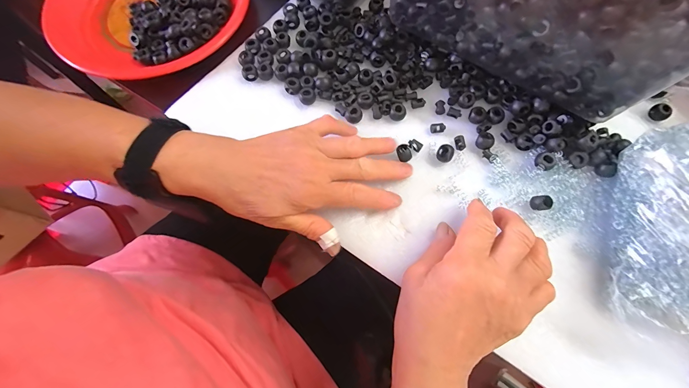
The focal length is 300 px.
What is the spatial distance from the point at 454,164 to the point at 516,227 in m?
0.097

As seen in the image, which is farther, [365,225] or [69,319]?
[365,225]

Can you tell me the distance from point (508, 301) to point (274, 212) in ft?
0.595

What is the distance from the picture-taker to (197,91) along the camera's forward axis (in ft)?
1.095

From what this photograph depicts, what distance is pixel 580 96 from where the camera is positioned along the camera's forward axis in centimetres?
28.9

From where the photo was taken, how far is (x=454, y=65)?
32.9 cm

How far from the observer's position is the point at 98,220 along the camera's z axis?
1166 mm

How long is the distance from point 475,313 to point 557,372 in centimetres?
11.5

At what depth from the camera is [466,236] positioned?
8.68 inches

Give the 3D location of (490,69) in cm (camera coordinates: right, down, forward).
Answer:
(15.4, -13.1, 31.9)

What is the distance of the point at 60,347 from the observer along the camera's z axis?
18.7 cm

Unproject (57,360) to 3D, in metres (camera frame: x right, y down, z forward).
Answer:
(-0.171, 0.099, 0.181)

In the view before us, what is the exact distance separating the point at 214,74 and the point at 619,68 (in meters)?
0.383

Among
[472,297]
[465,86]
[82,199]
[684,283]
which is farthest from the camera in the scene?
[82,199]

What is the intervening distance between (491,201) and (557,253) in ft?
0.236

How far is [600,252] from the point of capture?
27.1cm

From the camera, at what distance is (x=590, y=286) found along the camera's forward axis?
264mm

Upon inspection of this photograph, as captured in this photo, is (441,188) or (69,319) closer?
(69,319)

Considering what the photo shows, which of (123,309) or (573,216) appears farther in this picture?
(573,216)

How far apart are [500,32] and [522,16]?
0.88 inches

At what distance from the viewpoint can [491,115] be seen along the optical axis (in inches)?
12.33

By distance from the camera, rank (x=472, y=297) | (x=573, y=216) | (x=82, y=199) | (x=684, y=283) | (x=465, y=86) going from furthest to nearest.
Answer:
(x=82, y=199) → (x=465, y=86) → (x=573, y=216) → (x=684, y=283) → (x=472, y=297)

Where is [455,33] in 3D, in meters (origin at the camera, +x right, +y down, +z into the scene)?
(0.112, -0.163, 0.307)
